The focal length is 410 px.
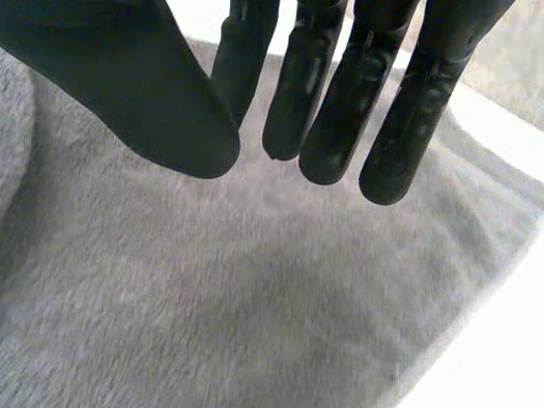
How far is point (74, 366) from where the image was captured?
6.53 inches

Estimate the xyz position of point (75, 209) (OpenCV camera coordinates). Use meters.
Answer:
(-0.109, 0.003, 0.223)

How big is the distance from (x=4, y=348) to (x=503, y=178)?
43.8 cm

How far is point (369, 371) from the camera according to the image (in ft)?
0.674

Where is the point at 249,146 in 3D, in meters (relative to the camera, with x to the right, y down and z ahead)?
(-0.018, -0.045, 0.318)

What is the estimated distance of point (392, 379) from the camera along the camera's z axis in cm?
20.7

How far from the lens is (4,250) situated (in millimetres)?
198

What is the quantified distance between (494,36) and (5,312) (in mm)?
731

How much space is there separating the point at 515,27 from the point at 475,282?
520mm

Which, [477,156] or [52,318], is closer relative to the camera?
[52,318]

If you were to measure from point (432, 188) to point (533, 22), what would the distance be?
1.431ft

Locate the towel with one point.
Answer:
(242, 312)

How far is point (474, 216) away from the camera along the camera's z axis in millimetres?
339

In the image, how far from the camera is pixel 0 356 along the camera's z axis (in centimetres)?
16.3

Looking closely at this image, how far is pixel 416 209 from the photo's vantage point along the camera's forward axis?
0.320m

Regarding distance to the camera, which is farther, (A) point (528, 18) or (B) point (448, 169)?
(A) point (528, 18)

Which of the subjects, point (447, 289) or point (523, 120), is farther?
point (523, 120)

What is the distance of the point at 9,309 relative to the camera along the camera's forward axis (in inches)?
7.02
